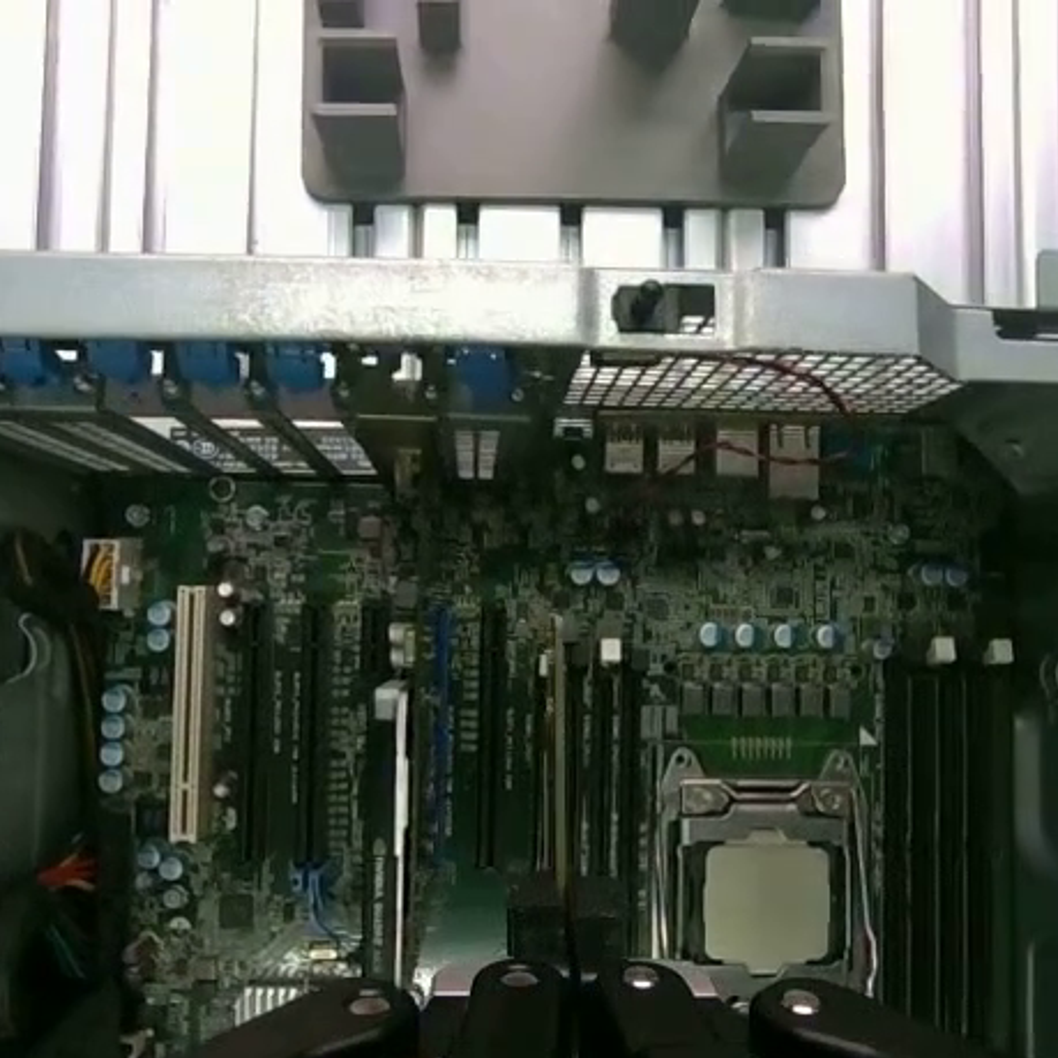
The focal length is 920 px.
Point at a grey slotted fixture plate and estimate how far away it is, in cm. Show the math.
Pixel: (540, 109)
Opposite edges: (305, 103), (842, 103)
Span in pixels = 842 - 305 = 537 px
Real span ~ 20.2 cm
Depth = focal length * real span / span in pixels = 920 * 20.2 / 537 = 34.6 cm
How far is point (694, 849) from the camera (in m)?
0.315
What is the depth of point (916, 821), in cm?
32.1
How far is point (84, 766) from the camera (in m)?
0.311
